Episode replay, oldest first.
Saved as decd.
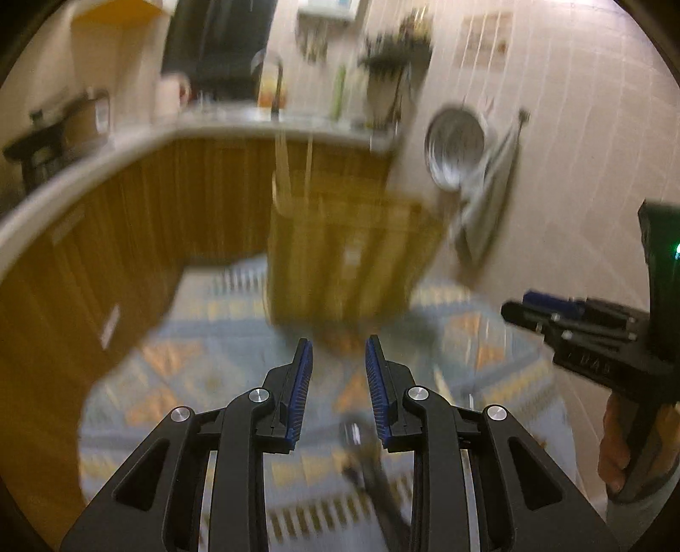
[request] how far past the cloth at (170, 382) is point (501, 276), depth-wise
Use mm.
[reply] About 391 mm.
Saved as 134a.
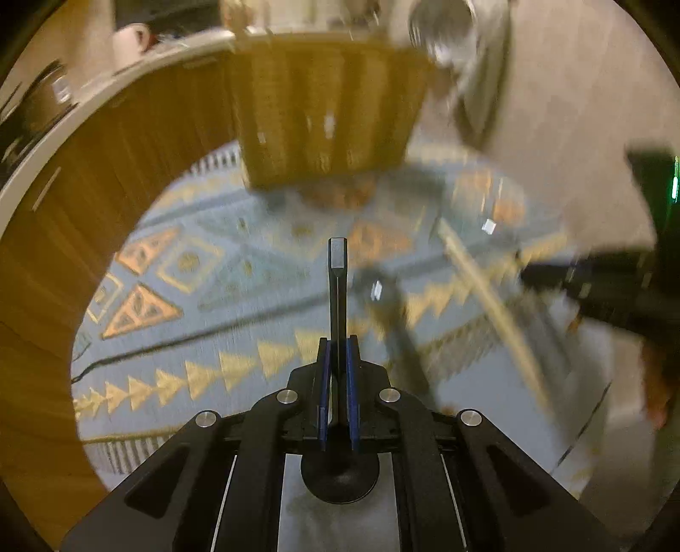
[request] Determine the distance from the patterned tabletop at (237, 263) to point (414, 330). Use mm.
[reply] About 149 mm.
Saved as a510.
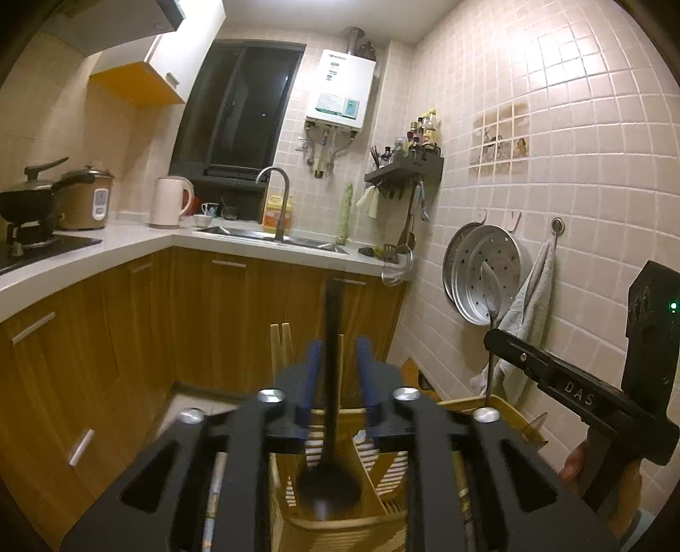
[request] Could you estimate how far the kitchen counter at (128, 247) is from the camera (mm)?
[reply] About 583 mm.
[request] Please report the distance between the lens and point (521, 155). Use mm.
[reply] About 538 mm.
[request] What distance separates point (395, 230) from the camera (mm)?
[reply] About 1248 mm.
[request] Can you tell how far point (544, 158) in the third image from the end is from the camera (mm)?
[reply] About 417 mm.
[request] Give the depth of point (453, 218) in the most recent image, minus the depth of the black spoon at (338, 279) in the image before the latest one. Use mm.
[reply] 732 mm.
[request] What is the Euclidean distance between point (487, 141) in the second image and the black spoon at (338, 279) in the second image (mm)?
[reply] About 653 mm.
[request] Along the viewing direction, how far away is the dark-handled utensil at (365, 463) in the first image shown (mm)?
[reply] About 194 mm.
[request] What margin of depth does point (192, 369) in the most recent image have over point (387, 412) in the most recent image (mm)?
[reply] About 1010 mm.
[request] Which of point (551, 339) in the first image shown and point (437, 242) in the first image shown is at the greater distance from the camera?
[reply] Point (437, 242) in the first image shown.
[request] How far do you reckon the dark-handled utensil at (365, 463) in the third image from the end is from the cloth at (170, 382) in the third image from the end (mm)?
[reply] About 200 mm.
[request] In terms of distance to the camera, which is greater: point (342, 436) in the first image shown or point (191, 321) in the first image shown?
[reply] Point (191, 321) in the first image shown.
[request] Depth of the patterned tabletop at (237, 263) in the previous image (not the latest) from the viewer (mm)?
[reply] About 200 mm.
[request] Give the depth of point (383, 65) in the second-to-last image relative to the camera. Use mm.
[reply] About 164 mm.
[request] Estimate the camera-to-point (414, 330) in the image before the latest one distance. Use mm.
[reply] About 190 mm.
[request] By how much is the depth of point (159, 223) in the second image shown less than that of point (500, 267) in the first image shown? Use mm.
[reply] 386 mm.
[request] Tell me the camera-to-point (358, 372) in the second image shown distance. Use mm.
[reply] About 94 mm.
